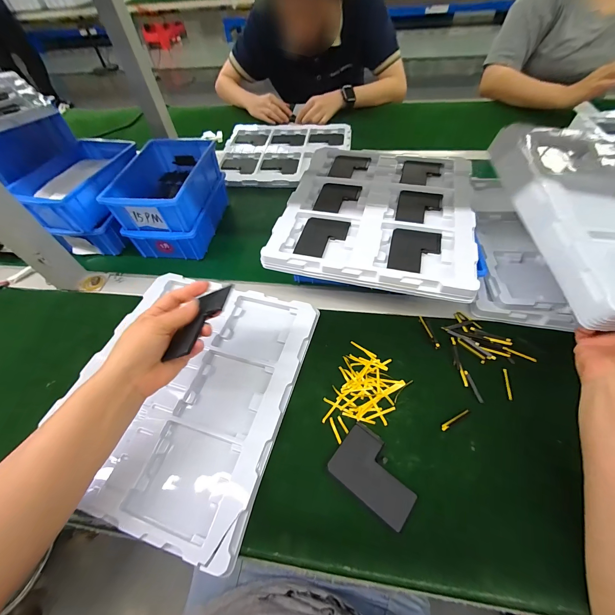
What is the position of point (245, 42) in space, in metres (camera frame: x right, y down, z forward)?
(-0.185, -0.792, 0.883)

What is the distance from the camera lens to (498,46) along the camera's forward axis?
34.50 inches

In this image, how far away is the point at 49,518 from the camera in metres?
0.241

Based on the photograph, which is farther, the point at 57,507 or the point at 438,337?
the point at 438,337

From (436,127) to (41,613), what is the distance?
5.650 feet

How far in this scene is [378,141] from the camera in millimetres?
765

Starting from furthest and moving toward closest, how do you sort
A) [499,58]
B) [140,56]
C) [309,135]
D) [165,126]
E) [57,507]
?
[499,58], [309,135], [165,126], [140,56], [57,507]

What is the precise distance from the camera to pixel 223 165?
70.2 cm

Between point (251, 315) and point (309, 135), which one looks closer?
point (251, 315)

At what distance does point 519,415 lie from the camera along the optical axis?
12.96 inches

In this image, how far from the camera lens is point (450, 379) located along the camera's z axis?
365 mm

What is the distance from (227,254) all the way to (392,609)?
2.199 feet

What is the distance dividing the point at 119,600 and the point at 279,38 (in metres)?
1.671

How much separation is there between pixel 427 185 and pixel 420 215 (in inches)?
3.41

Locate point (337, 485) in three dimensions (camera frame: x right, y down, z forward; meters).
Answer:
(0.031, 0.187, 0.297)

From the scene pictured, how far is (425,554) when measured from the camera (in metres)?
0.260

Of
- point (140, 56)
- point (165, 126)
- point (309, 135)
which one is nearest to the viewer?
point (140, 56)

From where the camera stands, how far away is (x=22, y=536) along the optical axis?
0.228m

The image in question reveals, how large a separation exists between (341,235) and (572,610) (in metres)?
0.438

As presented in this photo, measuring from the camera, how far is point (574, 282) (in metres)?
0.308

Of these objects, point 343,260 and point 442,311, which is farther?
point 442,311

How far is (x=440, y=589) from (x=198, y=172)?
0.615 meters

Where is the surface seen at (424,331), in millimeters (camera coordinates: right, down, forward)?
(164, 34, 404)
